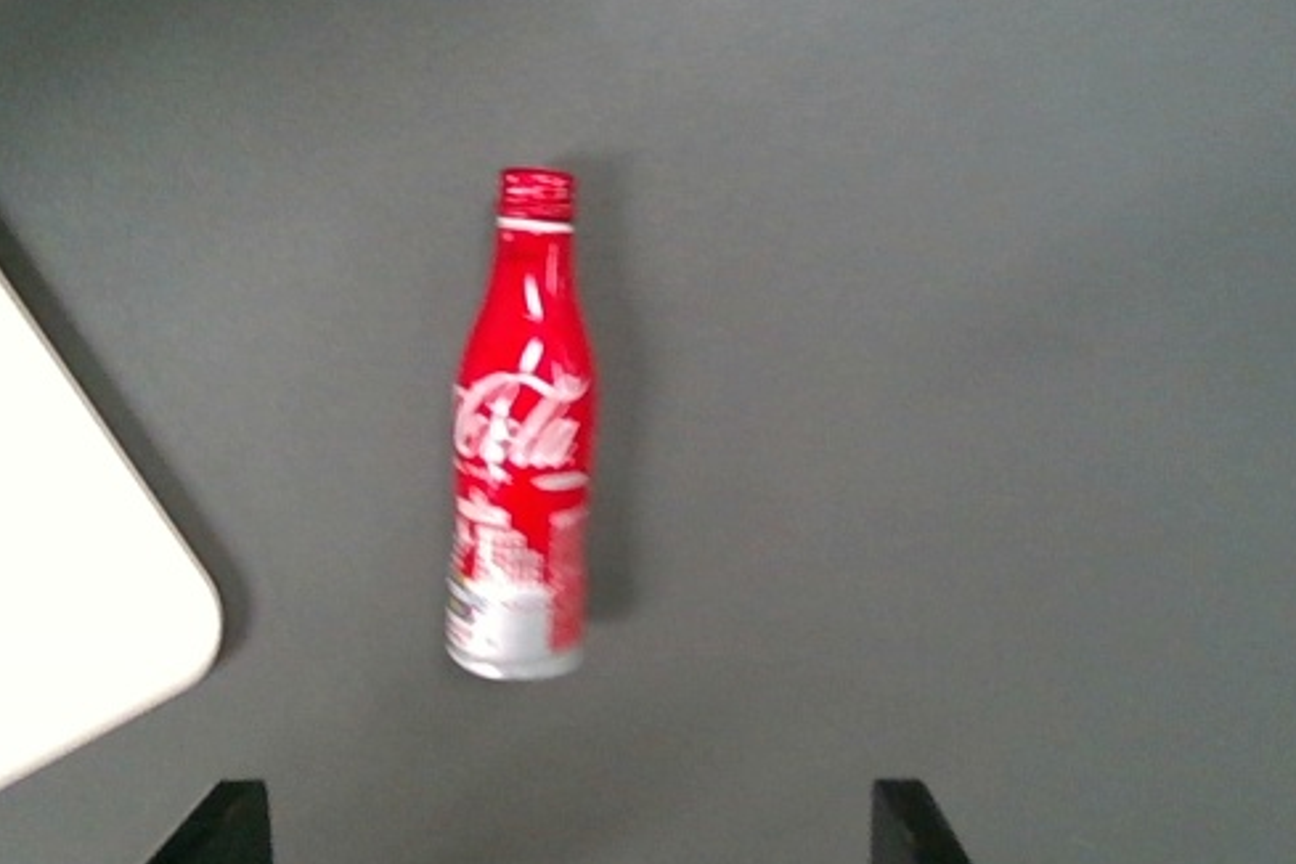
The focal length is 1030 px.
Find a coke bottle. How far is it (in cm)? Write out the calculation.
Position in the image: (526, 369)
Endpoints: (514, 678), (533, 166)
Span in pixels = √((533 − 514)² + (678 − 166)²) = 512 px
Real span ≈ 18.5 cm
Distance = focal length × real span / span in pixels = 1030 × 18.5 / 512 = 37.2 cm
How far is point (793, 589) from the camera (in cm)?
42.0
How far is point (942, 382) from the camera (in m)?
0.402
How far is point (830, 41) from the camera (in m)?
0.376
